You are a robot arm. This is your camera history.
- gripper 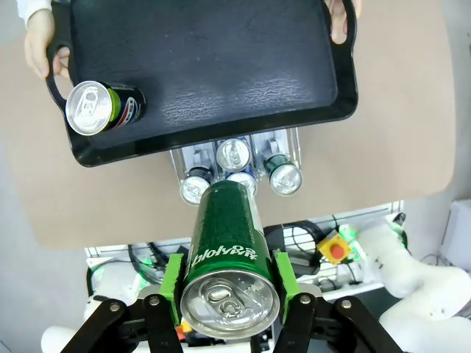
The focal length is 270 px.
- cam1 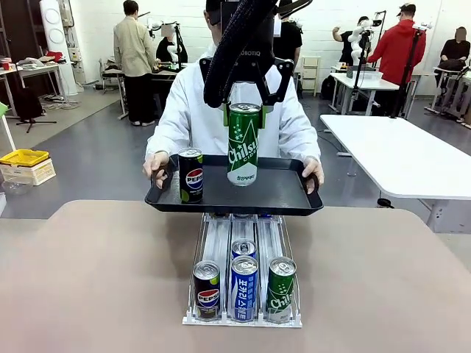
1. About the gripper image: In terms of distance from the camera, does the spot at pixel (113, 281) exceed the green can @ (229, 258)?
yes
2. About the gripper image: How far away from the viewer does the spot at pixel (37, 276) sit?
176.8cm
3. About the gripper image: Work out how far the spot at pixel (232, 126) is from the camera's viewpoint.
34.4cm
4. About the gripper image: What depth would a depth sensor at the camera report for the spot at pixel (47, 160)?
54.4cm
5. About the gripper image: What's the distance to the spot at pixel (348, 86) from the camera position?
31.6cm
